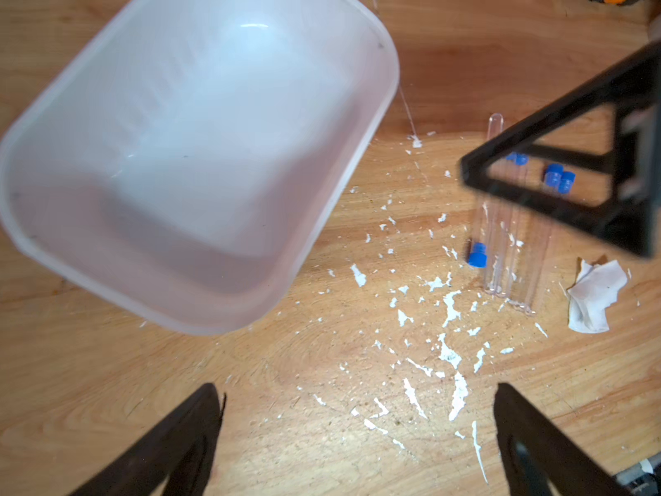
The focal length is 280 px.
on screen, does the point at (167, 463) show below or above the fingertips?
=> Below
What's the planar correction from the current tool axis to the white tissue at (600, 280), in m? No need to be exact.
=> 0.26 m right and 0.08 m down
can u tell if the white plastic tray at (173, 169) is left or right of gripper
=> Left
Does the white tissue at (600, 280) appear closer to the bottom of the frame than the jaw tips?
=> No
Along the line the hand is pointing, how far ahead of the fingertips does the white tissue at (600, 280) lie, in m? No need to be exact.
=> 0.19 m
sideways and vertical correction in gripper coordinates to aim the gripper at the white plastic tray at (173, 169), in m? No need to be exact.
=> 0.14 m left and 0.04 m up
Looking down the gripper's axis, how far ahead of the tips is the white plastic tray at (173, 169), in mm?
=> 153 mm
